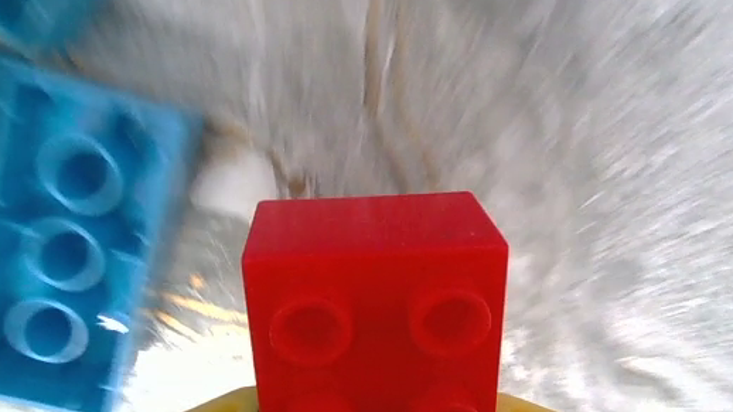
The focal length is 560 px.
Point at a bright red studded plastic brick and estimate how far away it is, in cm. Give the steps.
Position in the image: (375, 293)
Opposite edges: (256, 374), (497, 374)
Apparent size = 497 - 256 = 241 px
True size ~ 3.0 cm
Depth = focal length * true size / apparent size = 560 * 3.0 / 241 = 7.0 cm
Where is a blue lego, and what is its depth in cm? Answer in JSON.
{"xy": [85, 166], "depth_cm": 10.2}
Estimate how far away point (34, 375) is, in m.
0.11
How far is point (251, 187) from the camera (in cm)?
12.7
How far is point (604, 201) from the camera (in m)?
0.14
